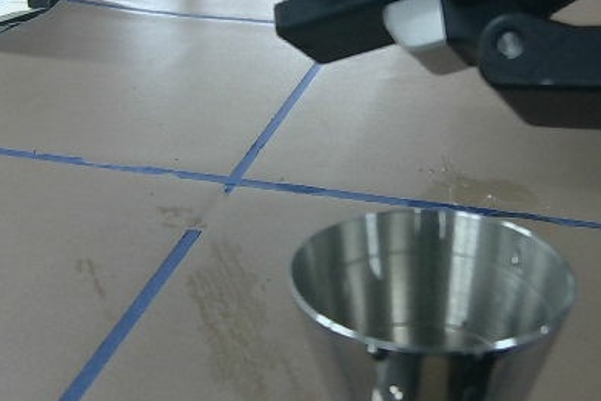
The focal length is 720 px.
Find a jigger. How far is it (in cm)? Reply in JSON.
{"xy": [435, 310], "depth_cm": 24.0}
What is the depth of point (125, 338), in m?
0.409
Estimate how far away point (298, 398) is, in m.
0.372
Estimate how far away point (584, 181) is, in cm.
58.1
